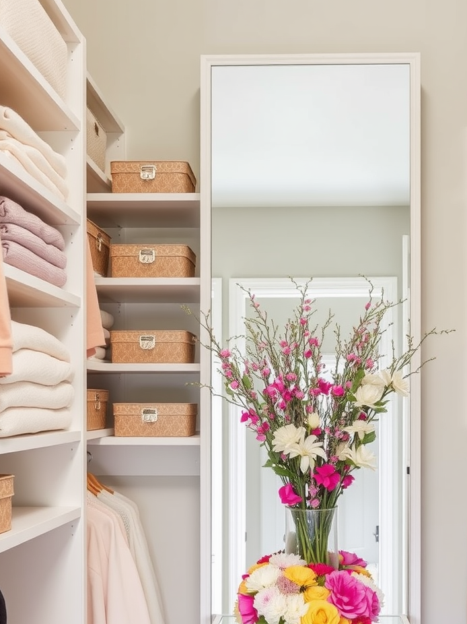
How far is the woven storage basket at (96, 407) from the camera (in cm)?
222.5
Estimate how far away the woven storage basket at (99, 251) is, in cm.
226.6
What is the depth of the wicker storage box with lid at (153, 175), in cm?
227.3
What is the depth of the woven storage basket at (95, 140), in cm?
231.4
